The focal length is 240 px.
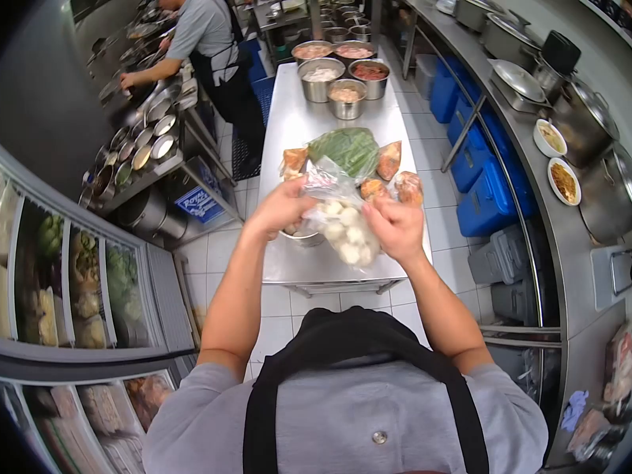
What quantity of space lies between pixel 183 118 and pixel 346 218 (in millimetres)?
1070

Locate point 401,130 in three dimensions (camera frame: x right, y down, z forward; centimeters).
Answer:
(30.5, -38.2, 77.2)

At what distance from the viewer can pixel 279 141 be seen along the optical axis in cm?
232.9

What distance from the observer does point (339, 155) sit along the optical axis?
63.6 centimetres

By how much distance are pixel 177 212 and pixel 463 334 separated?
5.489 feet

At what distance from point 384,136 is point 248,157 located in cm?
131.1

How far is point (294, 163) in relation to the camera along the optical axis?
0.68m

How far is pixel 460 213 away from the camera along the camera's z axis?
1.46 metres

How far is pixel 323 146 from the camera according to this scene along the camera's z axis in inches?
26.88

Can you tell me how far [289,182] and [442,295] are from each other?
1.004 ft

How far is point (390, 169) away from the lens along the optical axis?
2.227 ft

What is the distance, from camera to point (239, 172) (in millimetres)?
1795

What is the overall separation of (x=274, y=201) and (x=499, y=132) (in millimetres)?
1197

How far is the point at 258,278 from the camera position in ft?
1.26

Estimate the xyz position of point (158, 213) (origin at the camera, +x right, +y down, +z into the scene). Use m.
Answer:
(-1.012, -0.137, 1.308)

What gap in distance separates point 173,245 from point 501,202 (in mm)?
2104

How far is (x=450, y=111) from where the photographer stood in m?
1.46

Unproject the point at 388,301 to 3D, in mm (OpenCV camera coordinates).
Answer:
(435, 398, 1403)
